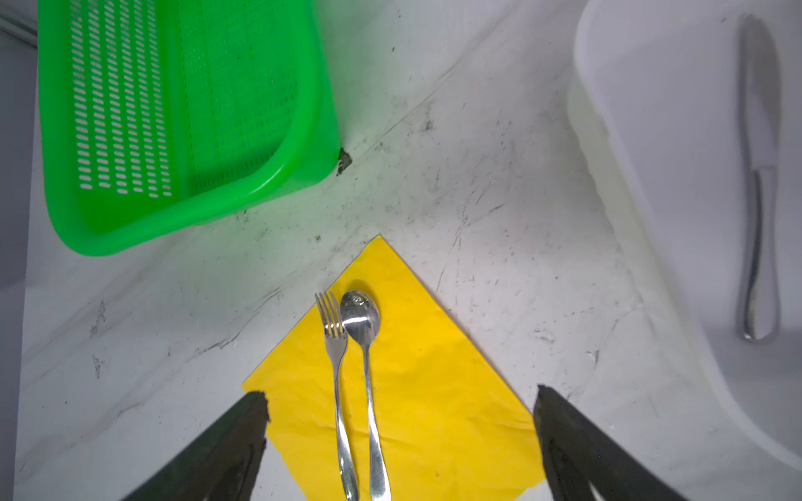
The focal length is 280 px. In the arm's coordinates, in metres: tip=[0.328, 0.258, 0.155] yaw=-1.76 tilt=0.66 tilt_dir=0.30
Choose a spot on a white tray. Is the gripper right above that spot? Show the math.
White tray: at (650, 130)
Where the gripper would land: (451, 330)
Error right in the image ≈ 0.136 m
Error up in the image ≈ 0.131 m
Image right, in the arm's axes = (cos(yaw), sin(yaw)) = (cos(-1.76), sin(-1.76)) = (-0.188, -0.982)
Image up, in the arm's axes = (-sin(yaw), cos(yaw)) = (0.982, -0.188)
Move = error right × image right + error up × image up = 0.136 × (-0.188, -0.982) + 0.131 × (0.982, -0.188) = (0.103, -0.158) m
Goal = tip + move = (0.328, 0.258) + (0.103, -0.158) = (0.431, 0.100) m
Length of the move = √(0.103² + (-0.158)²) = 0.189 m
Lined up (within 0.02 m)? 0.189 ≥ 0.02, so no
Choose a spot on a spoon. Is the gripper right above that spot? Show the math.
Spoon: at (366, 373)
Where the gripper would land: (451, 330)
Error right in the image ≈ -0.070 m
Error up in the image ≈ -0.037 m
Image right, in the arm's axes = (cos(yaw), sin(yaw)) = (cos(-1.76), sin(-1.76)) = (-0.188, -0.982)
Image up, in the arm's axes = (-sin(yaw), cos(yaw)) = (0.982, -0.188)
Move = error right × image right + error up × image up = -0.070 × (-0.188, -0.982) + (-0.037) × (0.982, -0.188) = (-0.023, 0.076) m
Goal = tip + move = (0.328, 0.258) + (-0.023, 0.076) = (0.305, 0.334) m
Length of the move = √((-0.023)² + 0.076²) = 0.079 m
Lined up (within 0.02 m)? 0.079 ≥ 0.02, so no
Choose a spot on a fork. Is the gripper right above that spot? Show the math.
Fork: at (336, 368)
Where the gripper would land: (451, 330)
Error right in the image ≈ -0.099 m
Error up in the image ≈ -0.035 m
Image right, in the arm's axes = (cos(yaw), sin(yaw)) = (cos(-1.76), sin(-1.76)) = (-0.188, -0.982)
Image up, in the arm's axes = (-sin(yaw), cos(yaw)) = (0.982, -0.188)
Move = error right × image right + error up × image up = -0.099 × (-0.188, -0.982) + (-0.035) × (0.982, -0.188) = (-0.016, 0.104) m
Goal = tip + move = (0.328, 0.258) + (-0.016, 0.104) = (0.312, 0.362) m
Length of the move = √((-0.016)² + 0.104²) = 0.105 m
Lined up (within 0.02 m)? 0.105 ≥ 0.02, so no
